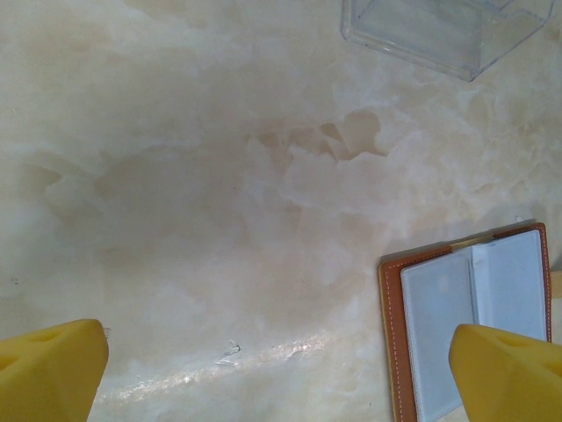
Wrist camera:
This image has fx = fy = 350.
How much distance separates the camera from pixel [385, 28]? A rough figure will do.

8 inches

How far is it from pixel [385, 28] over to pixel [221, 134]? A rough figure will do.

5 inches

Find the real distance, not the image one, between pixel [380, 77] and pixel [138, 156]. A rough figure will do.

6 inches

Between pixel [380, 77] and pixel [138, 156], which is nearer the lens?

Pixel [138, 156]

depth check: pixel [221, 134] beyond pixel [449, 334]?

No

